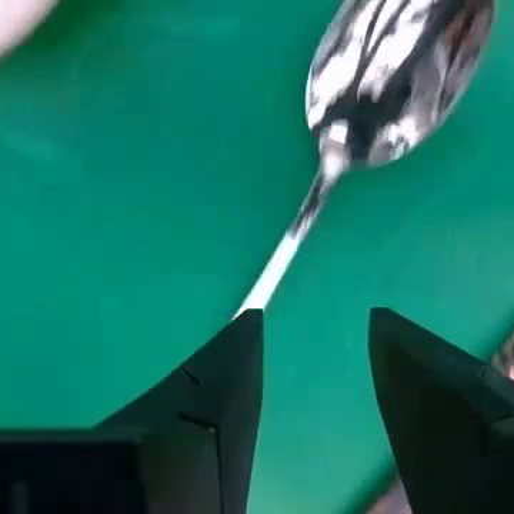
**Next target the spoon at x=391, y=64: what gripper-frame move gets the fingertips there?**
Right 1.5 centimetres, up 5.9 centimetres and forward 2.3 centimetres

